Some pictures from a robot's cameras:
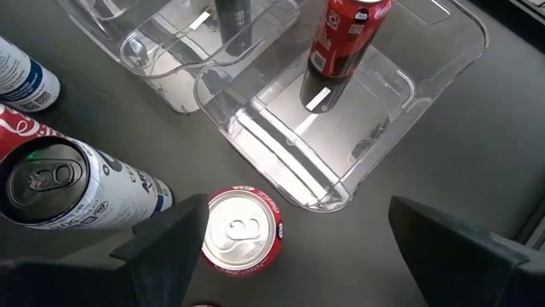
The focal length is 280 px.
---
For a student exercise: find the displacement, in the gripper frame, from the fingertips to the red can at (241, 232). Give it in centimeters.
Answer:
left: 3.3, down: 6.3 and forward: 6.5
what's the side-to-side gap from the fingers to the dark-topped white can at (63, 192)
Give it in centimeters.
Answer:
left: 13.6
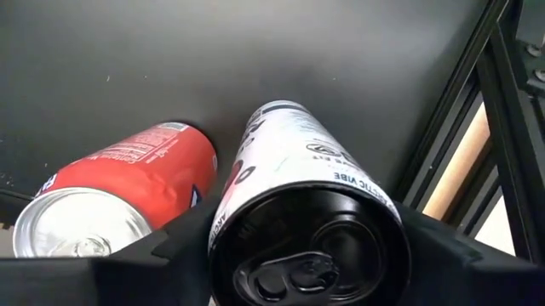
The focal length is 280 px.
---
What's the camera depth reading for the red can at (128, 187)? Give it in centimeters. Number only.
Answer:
10.8
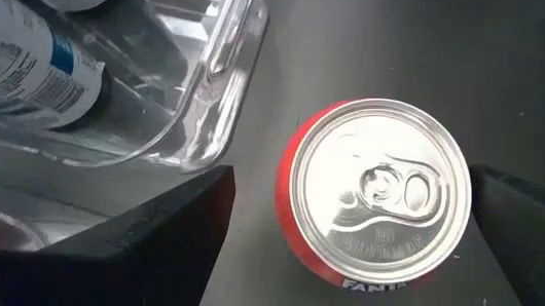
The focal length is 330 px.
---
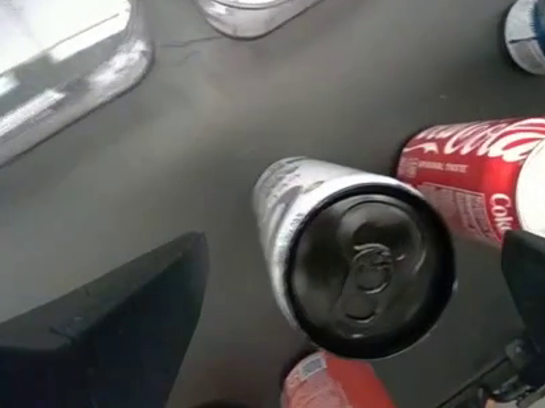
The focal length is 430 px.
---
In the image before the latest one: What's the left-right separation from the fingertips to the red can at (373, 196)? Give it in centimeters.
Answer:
right: 0.5
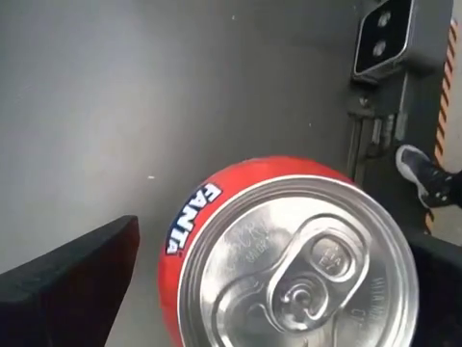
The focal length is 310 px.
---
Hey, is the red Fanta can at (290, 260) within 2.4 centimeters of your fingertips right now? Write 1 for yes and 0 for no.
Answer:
0
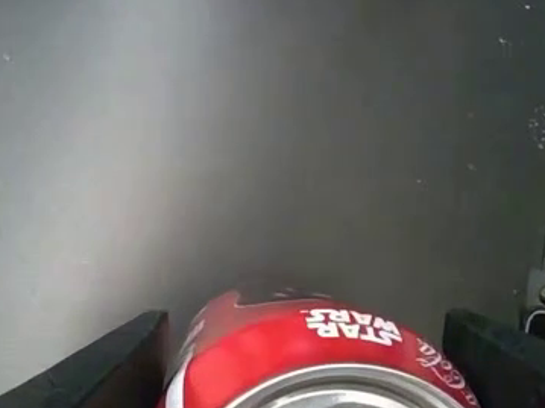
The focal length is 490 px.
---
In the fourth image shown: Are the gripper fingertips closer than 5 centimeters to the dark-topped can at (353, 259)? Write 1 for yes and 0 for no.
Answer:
1
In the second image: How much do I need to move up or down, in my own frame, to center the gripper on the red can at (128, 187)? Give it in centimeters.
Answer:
up: 0.6
